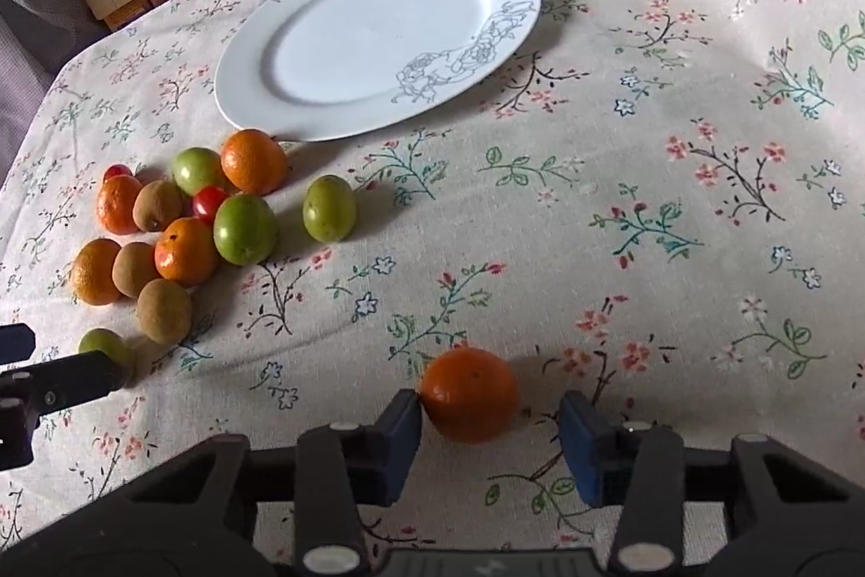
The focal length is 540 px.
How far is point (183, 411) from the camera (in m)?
0.189
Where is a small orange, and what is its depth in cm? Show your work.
Pixel: (468, 392)
Opposite edges: (449, 351), (492, 438)
Apparent size = √((492 - 449)² + (438 - 351)²) = 97 px
True size ≈ 2.6 cm
Depth = focal length × true size / apparent size = 540 × 2.6 / 97 = 14.5 cm
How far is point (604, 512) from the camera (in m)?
0.149
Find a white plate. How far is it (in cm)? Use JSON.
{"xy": [389, 29], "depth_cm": 29.3}
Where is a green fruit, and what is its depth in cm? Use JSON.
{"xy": [329, 201], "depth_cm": 20.9}
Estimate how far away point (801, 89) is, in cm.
22.5
